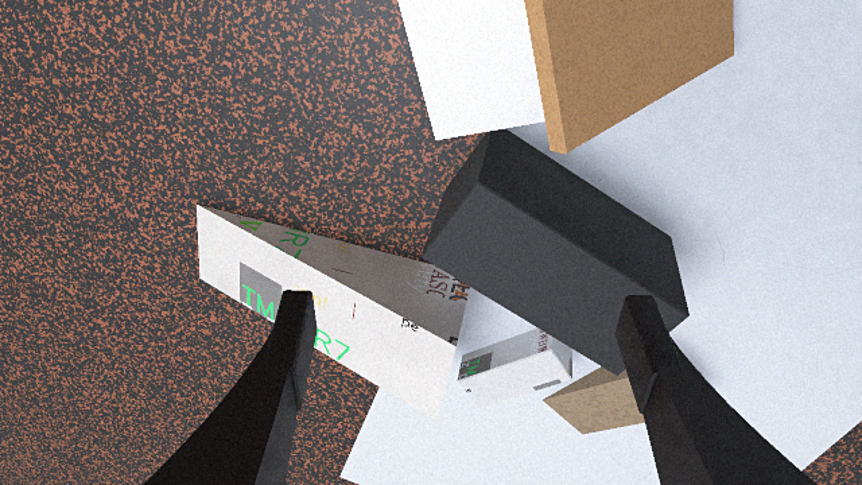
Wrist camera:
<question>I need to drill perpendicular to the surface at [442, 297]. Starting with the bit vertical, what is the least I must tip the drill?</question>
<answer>90 degrees</answer>
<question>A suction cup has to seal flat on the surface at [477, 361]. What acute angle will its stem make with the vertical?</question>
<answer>90 degrees</answer>
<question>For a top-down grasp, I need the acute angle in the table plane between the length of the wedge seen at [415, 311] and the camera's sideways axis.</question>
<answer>10 degrees</answer>
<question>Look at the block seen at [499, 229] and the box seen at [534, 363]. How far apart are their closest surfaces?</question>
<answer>38 mm</answer>
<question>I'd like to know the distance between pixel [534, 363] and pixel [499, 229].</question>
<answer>126 mm</answer>
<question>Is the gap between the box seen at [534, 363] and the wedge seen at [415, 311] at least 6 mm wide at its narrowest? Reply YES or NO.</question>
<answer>YES</answer>
